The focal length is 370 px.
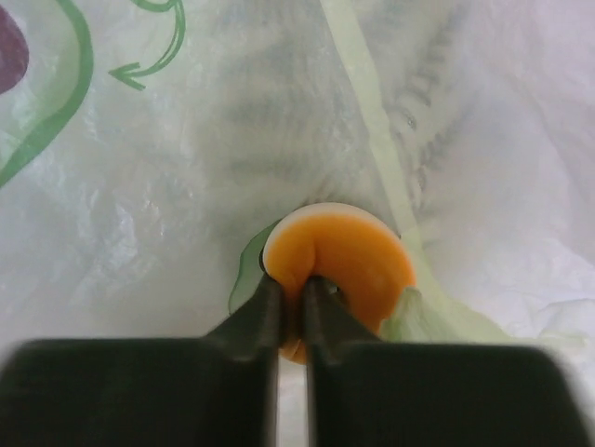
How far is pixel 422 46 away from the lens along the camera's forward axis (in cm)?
12.3

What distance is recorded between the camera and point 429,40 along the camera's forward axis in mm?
123

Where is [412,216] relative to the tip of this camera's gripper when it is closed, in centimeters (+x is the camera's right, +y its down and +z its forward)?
(5.2, -2.4, 1.2)

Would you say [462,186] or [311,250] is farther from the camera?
[462,186]

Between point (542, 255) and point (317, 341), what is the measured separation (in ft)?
0.582

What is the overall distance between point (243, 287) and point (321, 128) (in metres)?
0.074

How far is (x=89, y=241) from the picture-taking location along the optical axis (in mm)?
132

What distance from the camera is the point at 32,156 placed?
11.3cm

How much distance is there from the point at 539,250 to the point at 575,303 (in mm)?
55

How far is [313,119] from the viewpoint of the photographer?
0.420 feet

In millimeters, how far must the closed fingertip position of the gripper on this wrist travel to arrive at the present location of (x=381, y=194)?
49

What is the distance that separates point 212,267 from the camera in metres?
0.150

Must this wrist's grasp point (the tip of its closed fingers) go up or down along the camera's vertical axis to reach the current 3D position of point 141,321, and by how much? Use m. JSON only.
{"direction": "down", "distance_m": 0.021}

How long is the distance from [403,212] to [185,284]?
0.097 metres

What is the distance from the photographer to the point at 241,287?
15.9 centimetres

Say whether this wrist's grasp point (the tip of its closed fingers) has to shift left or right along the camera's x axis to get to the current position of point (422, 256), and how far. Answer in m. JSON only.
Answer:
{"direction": "right", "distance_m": 0.061}

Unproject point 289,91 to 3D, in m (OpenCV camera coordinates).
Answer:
(-0.003, -0.045, 0.121)

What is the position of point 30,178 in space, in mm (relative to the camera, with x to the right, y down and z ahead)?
(-86, -16, 116)

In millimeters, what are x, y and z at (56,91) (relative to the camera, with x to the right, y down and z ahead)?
(-70, -40, 105)

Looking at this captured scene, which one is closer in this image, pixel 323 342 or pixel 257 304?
pixel 323 342

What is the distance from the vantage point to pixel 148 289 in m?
0.148

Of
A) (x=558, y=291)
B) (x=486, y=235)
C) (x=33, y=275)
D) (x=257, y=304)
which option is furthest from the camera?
(x=558, y=291)

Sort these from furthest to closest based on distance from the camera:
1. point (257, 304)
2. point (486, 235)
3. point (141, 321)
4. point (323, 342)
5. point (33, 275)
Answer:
point (486, 235) → point (141, 321) → point (33, 275) → point (257, 304) → point (323, 342)

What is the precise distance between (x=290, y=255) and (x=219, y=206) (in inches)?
1.41

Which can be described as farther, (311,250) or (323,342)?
(311,250)

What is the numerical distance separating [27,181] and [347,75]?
0.361 ft

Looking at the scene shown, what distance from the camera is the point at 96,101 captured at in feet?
0.358
